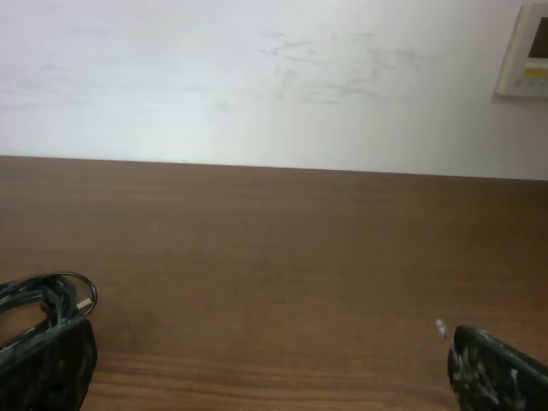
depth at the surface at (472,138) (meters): 0.611
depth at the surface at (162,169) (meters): 0.606
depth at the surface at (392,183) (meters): 0.599
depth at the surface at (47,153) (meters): 0.627
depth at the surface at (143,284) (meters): 0.363
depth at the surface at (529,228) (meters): 0.493
